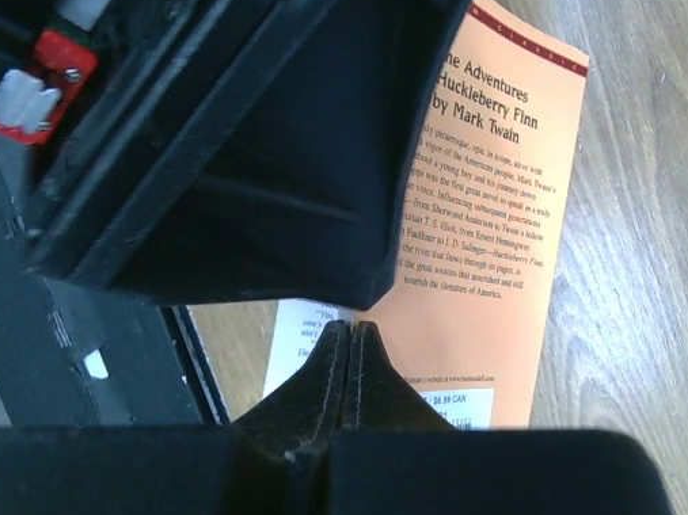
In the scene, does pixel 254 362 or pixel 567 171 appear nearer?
pixel 567 171

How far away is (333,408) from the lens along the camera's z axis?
0.086 metres

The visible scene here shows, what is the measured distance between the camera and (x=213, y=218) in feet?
0.319

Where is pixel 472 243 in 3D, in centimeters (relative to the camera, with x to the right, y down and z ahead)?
(4.5, -0.5, 18.6)

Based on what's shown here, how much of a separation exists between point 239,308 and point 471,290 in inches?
5.56

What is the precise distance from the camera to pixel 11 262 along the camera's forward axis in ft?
1.028

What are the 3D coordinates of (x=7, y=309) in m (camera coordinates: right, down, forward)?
(-0.196, 0.031, 0.319)

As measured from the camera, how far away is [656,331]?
23.4cm

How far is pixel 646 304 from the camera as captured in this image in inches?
9.19

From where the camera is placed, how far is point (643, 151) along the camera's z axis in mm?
225

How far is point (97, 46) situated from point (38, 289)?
0.888 feet

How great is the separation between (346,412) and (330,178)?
0.043 metres

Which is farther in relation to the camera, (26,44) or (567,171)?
(567,171)

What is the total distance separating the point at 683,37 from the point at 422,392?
0.609ft

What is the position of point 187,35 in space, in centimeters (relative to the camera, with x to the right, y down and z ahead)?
(-1.7, -2.5, 6.0)

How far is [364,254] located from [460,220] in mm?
70

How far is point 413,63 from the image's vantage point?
0.086 meters

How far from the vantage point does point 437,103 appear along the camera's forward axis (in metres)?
0.173

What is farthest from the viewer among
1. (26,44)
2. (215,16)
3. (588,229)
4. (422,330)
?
(588,229)

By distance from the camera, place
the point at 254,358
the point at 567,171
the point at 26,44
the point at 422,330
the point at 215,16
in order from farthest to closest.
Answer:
the point at 254,358 > the point at 567,171 > the point at 422,330 > the point at 26,44 > the point at 215,16

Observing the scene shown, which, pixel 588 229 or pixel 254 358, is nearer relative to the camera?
pixel 588 229

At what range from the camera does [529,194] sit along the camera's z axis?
200 millimetres

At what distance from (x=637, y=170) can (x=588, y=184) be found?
2.1 centimetres
